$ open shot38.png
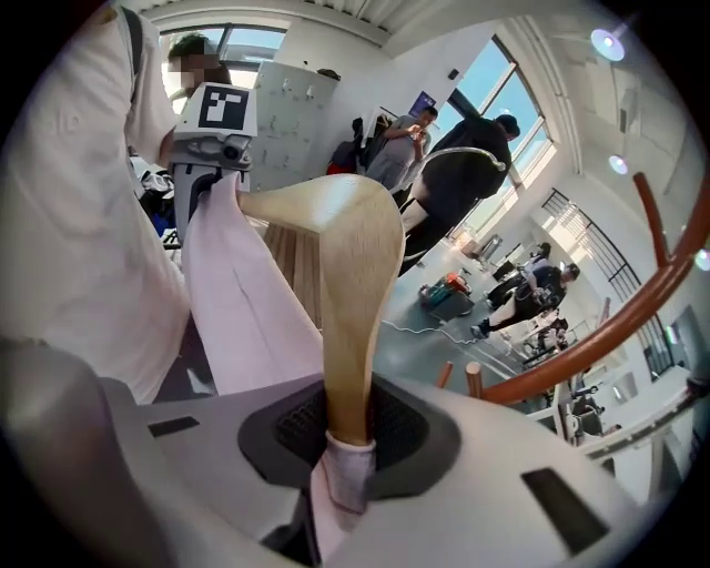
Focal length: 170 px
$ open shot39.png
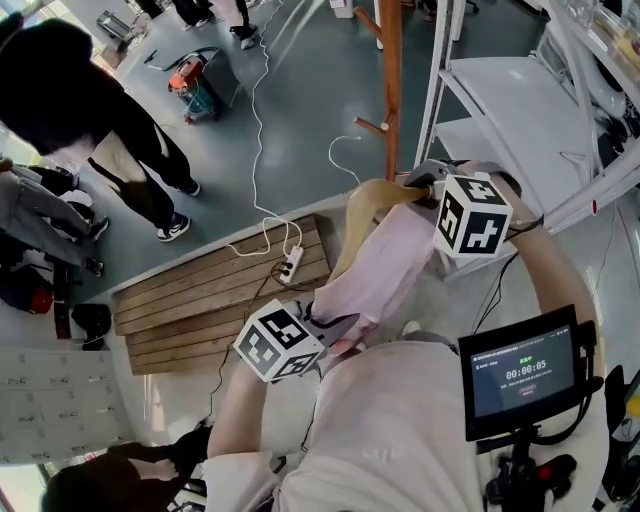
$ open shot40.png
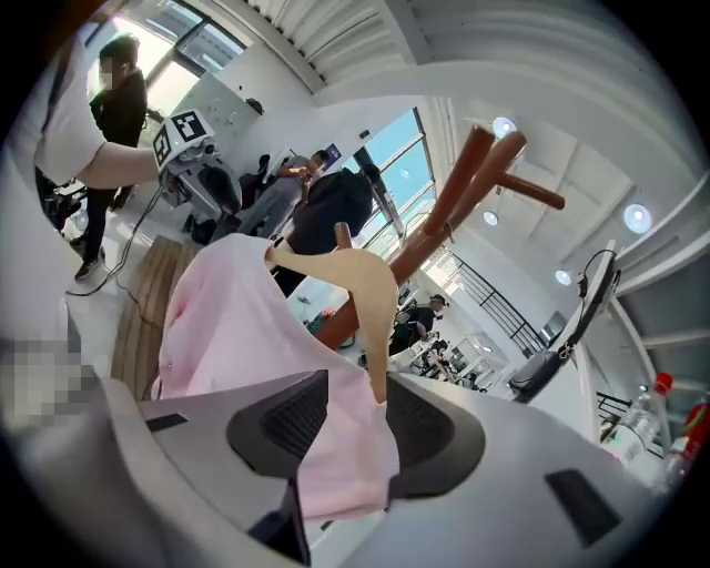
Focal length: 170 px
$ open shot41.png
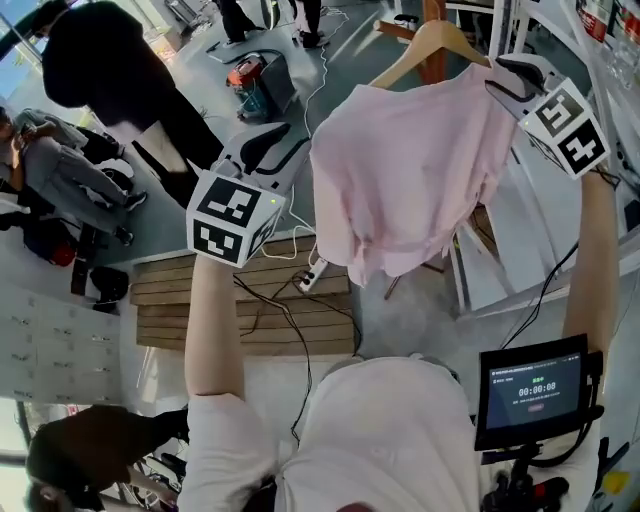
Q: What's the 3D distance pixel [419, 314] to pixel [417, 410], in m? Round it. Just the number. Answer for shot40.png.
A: 2.4
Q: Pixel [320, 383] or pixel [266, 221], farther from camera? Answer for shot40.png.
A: pixel [266, 221]
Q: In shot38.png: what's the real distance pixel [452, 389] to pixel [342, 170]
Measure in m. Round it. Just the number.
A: 2.9
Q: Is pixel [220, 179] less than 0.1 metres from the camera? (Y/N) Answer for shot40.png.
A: N
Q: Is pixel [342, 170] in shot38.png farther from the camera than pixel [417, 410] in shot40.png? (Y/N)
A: Y
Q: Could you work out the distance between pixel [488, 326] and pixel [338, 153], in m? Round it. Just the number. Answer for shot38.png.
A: 3.2
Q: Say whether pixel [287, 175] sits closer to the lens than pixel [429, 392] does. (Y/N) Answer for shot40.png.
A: N
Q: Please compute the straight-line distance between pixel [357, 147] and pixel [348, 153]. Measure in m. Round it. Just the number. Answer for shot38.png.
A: 0.2
